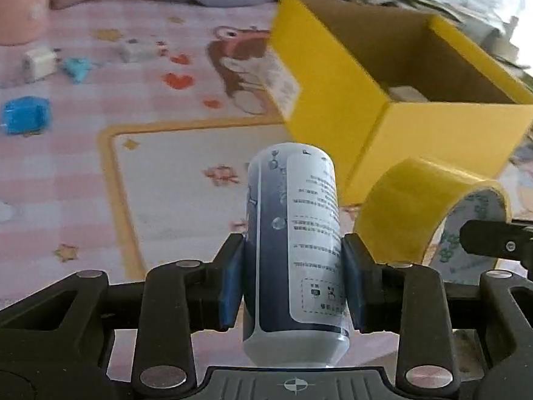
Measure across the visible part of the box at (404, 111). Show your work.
True size: about 30.4 cm
Edge pixels: (266, 88), (526, 133)
Apparent size = sqrt((526 - 266)^2 + (133 - 88)^2) = 264 px
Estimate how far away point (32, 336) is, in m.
0.064
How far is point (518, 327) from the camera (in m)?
0.070
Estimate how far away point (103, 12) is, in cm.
57.3
